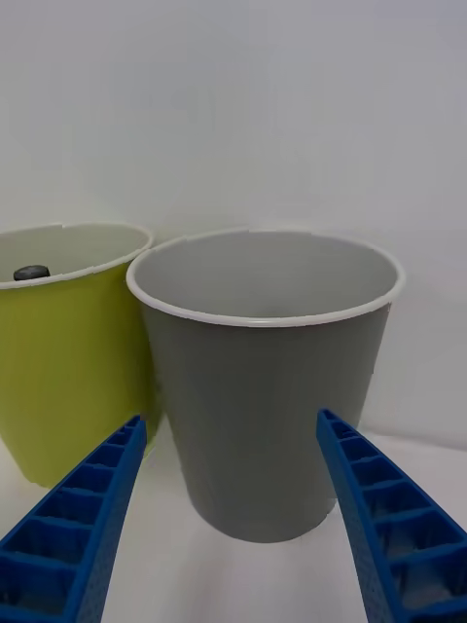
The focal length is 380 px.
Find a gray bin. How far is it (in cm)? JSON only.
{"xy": [268, 409], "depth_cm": 24.8}
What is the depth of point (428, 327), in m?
0.382
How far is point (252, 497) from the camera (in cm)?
30.1
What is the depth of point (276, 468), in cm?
28.2
